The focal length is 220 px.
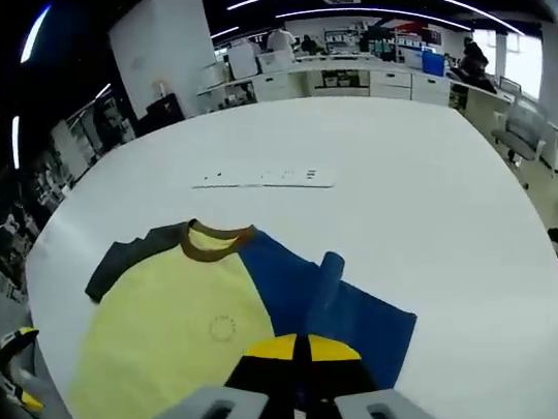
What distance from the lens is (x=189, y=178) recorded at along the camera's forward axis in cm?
49.5

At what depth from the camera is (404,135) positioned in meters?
0.457

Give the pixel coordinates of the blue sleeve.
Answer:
(319, 300)

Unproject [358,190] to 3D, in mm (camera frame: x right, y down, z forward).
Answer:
(127, -32, 335)

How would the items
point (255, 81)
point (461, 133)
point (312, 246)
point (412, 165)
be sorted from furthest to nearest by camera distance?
point (255, 81) → point (461, 133) → point (412, 165) → point (312, 246)

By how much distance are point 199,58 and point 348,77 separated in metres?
2.754

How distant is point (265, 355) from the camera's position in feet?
0.259

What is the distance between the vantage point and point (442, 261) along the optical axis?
0.209 metres

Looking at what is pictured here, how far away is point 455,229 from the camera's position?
0.778ft

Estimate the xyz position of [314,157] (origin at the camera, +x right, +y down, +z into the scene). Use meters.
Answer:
(0.071, -0.107, 0.435)

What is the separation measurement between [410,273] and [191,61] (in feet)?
9.449

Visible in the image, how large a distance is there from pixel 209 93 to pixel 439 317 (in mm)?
2755

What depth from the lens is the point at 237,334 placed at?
0.200m

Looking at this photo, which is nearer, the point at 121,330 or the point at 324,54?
the point at 121,330

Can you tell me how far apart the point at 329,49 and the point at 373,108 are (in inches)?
179.92

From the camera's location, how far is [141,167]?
0.699 m

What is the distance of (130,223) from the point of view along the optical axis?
1.393 ft

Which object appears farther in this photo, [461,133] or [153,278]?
[461,133]
